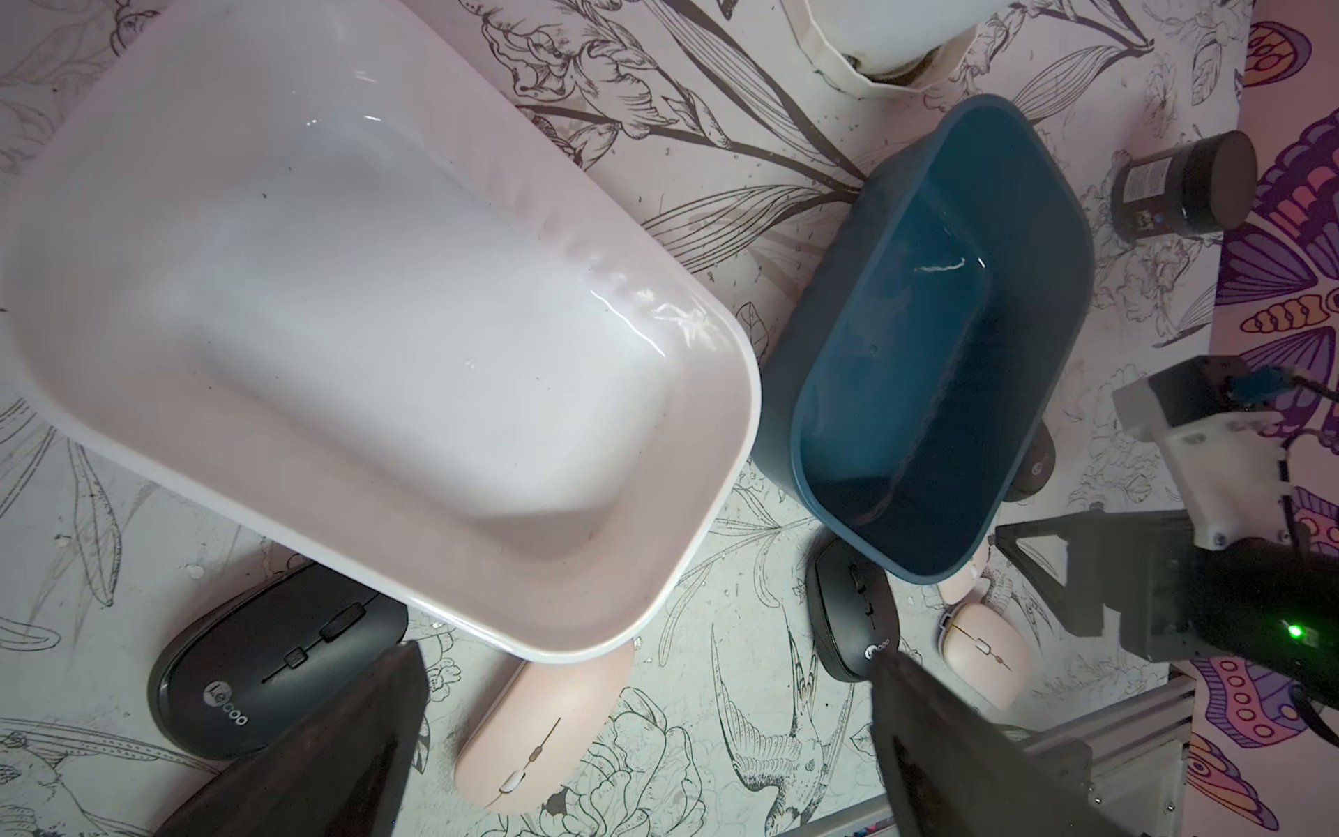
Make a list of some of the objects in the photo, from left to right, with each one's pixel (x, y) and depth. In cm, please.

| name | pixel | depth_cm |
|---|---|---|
| black computer mouse | [243, 674] | 19.0 |
| white plastic bin | [297, 268] | 20.7 |
| pink computer mouse | [537, 732] | 23.8 |
| black computer mouse | [851, 605] | 31.6 |
| blue plastic bin | [906, 390] | 33.4 |
| pink computer mouse | [958, 586] | 37.2 |
| pink computer mouse | [977, 643] | 37.9 |
| black computer mouse | [1037, 466] | 37.1 |

